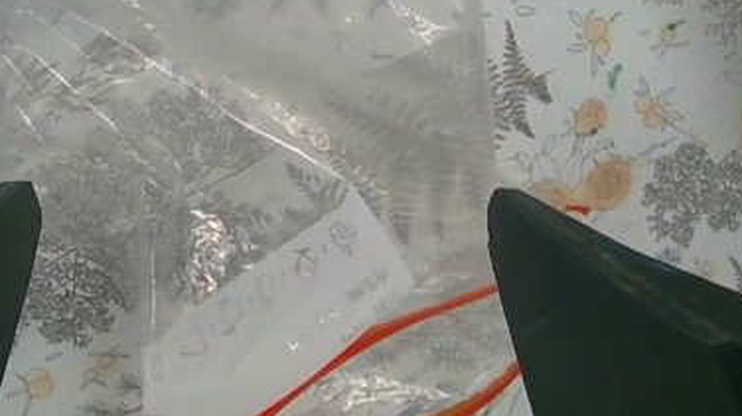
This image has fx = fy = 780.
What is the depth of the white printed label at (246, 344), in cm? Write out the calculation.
Actual size ≈ 10.9 cm
Opposite edges: (155, 414), (388, 239)
Size in the image = √((388 - 155)² + (414 - 239)²) = 291 px
Depth = focal length · actual size / size in the image = 780 · 10.9 / 291 = 29.2 cm
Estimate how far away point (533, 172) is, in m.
0.386
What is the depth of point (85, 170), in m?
0.329
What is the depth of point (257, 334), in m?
0.294
